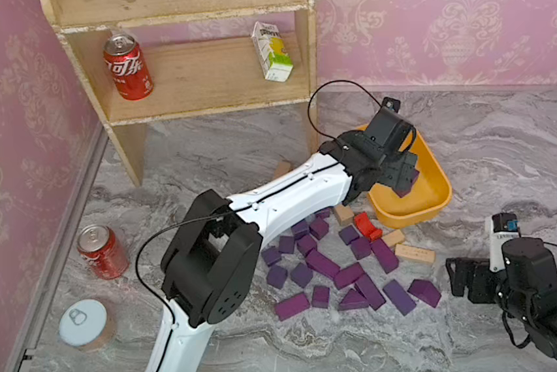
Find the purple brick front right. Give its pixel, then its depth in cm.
(403, 301), 88.7 cm
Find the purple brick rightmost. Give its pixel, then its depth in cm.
(425, 291), 88.0 cm
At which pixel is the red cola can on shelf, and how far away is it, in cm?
(126, 62), 83.9 cm
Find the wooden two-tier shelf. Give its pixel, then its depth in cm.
(157, 33), 114.5 cm
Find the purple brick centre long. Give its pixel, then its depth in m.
(322, 265), 0.922 m
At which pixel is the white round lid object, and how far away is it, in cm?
(82, 321), 81.4 cm
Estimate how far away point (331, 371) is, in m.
0.817
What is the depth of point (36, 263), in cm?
96.2
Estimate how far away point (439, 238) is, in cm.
97.5
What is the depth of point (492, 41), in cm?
115.2
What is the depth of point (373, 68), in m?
1.218
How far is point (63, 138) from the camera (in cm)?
106.1
